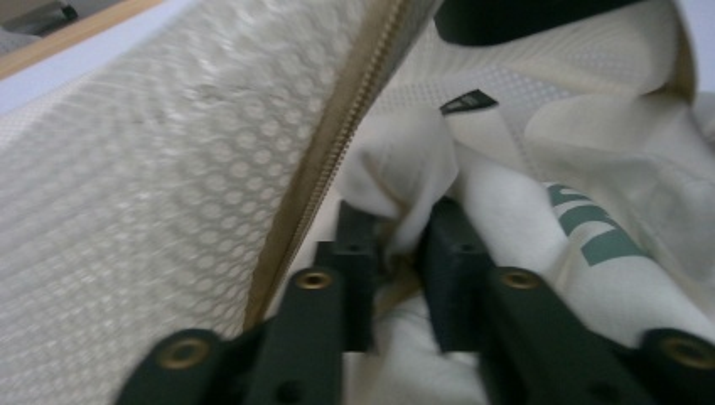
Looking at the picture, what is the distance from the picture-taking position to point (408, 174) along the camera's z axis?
93mm

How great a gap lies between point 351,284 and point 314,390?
0.099ft

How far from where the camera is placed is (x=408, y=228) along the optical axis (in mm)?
91

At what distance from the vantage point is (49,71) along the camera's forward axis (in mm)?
266

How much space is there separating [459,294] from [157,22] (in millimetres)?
324

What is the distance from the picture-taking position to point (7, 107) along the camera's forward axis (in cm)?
24.4

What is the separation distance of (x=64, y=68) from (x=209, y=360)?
0.309 metres

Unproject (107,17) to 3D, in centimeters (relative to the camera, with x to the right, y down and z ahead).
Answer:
(-22.0, -16.2, 31.8)

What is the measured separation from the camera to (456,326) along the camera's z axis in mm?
77

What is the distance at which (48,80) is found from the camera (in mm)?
259

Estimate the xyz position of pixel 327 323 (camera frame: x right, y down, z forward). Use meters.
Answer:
(-0.005, 0.020, 0.061)

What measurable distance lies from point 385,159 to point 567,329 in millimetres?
54

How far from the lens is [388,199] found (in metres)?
0.092

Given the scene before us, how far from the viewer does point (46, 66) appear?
0.270 m

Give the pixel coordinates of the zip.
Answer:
[338, 161]
